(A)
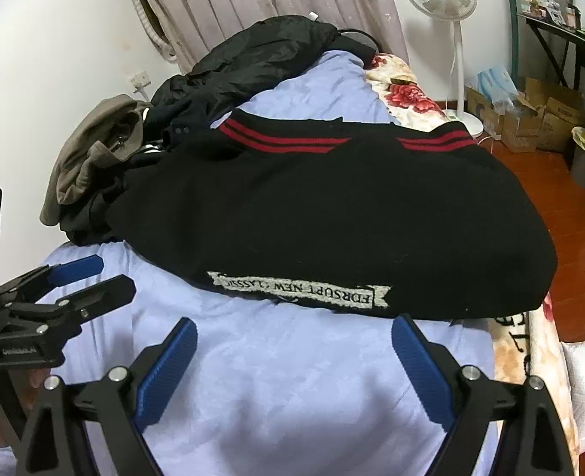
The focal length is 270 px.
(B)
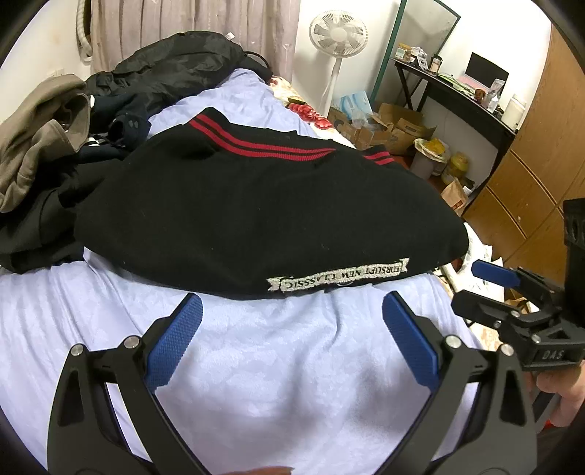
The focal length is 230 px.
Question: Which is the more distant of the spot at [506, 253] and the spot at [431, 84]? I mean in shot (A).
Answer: The spot at [431, 84]

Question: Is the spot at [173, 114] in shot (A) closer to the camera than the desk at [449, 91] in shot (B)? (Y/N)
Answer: Y

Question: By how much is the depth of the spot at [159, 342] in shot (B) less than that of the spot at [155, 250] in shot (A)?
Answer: 23.4 cm

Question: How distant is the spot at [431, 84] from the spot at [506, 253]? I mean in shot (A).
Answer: 144.2 cm

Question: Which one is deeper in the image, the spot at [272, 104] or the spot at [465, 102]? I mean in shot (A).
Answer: The spot at [465, 102]

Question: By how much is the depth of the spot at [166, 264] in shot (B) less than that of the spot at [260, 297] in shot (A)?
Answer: 7.0 cm

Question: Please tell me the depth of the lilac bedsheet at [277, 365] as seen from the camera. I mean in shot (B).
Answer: 17.7 cm

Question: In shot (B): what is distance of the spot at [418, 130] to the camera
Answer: 129.0 cm

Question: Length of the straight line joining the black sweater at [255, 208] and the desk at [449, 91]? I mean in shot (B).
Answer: 141.7 cm

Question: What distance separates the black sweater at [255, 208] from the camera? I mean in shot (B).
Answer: 26.6 cm

